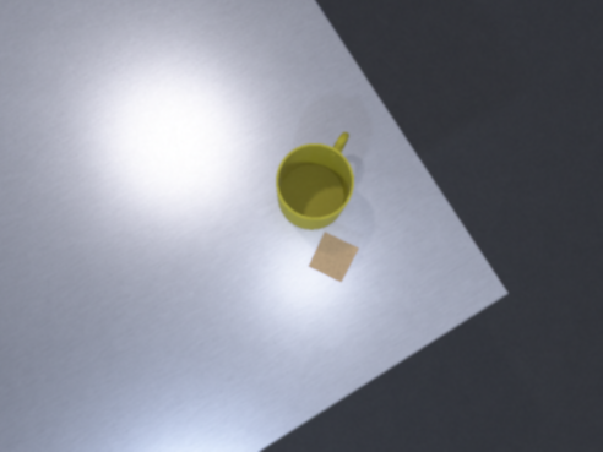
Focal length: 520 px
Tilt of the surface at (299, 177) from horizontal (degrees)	1
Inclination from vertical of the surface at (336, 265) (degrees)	65
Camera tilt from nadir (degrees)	7
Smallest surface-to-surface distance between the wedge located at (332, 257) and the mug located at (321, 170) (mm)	7
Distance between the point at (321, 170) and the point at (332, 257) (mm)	117
